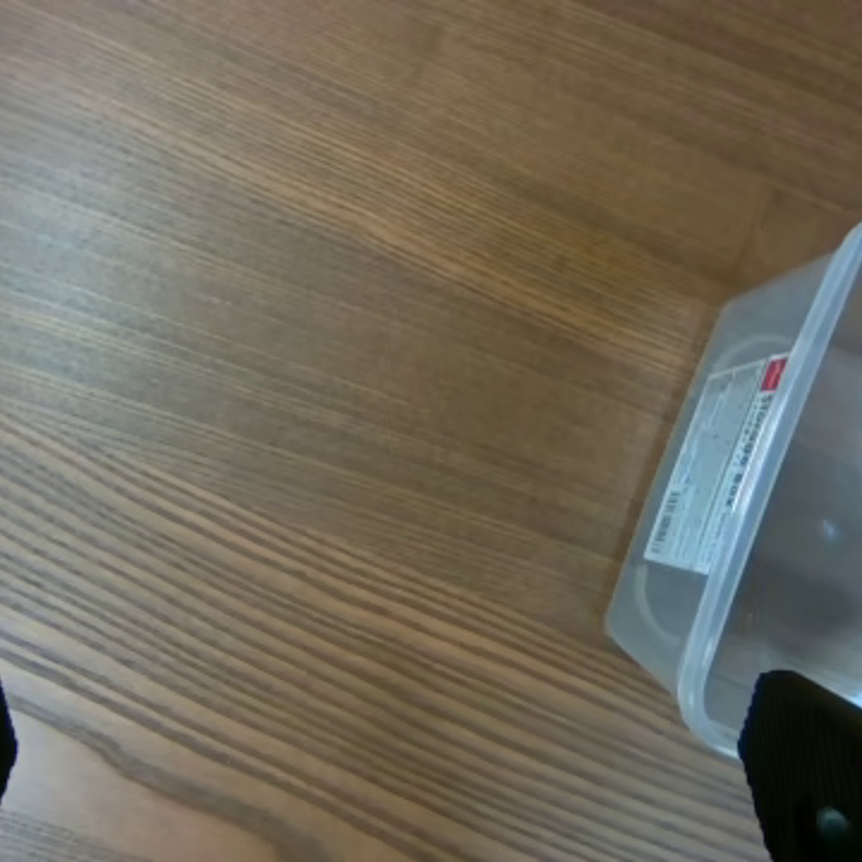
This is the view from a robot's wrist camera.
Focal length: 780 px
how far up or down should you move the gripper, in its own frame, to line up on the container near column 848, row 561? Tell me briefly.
It's 132 mm down in the gripper's frame.
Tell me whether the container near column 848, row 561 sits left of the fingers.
no
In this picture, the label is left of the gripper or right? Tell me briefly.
Easy: right.
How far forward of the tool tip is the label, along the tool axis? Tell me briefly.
159 mm along the approach axis.
